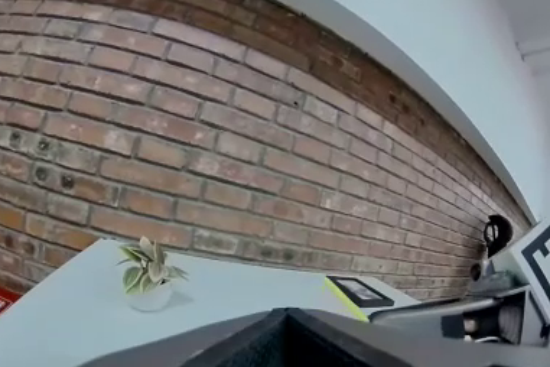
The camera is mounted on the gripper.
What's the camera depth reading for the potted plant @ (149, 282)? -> It's about 0.224 m away.
